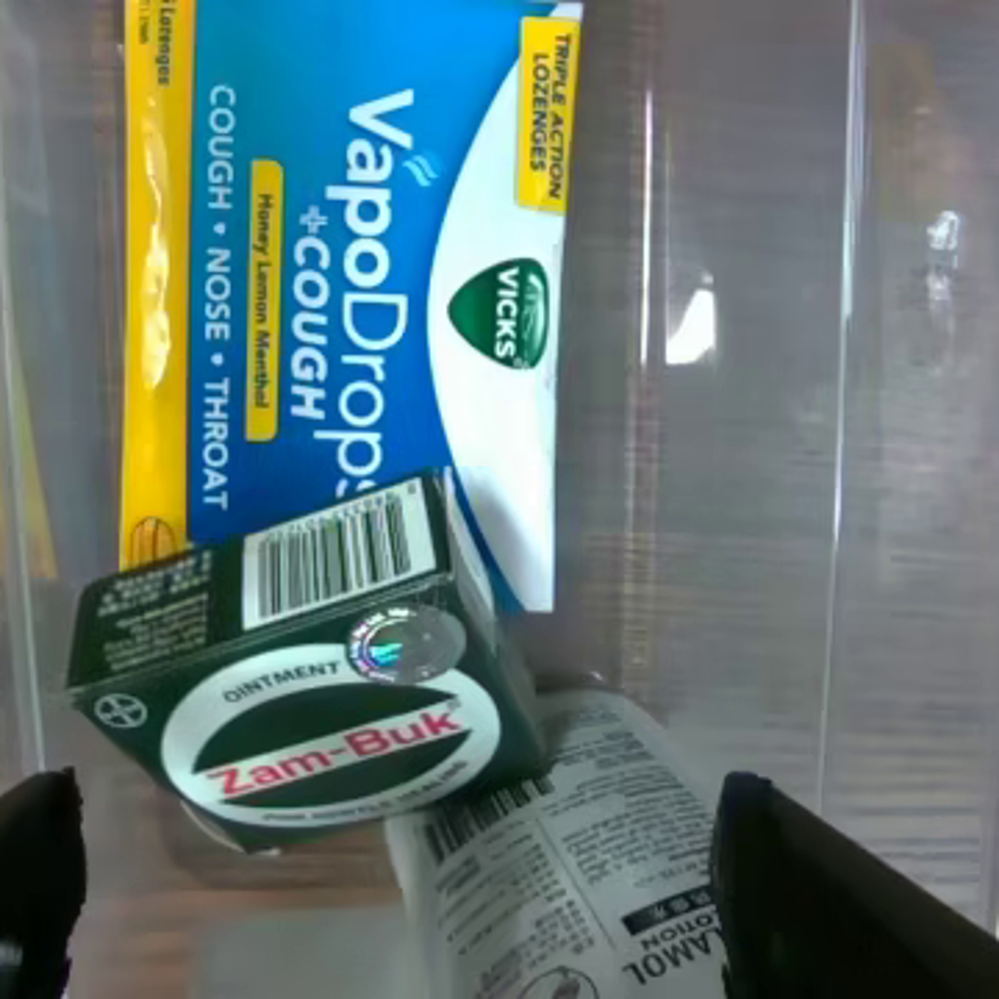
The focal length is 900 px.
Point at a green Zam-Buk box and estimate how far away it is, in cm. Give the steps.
Position in the image: (301, 675)
Edge pixels: (119, 741), (493, 619)
Span in the image = √((493 - 119)² + (741 - 619)²) = 393 px
Actual span ≈ 5.9 cm
Distance = focal length · actual span / span in the image = 900 · 5.9 / 393 = 13.5 cm
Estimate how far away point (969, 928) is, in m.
0.063
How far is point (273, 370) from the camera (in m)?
0.149
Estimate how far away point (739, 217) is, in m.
0.202
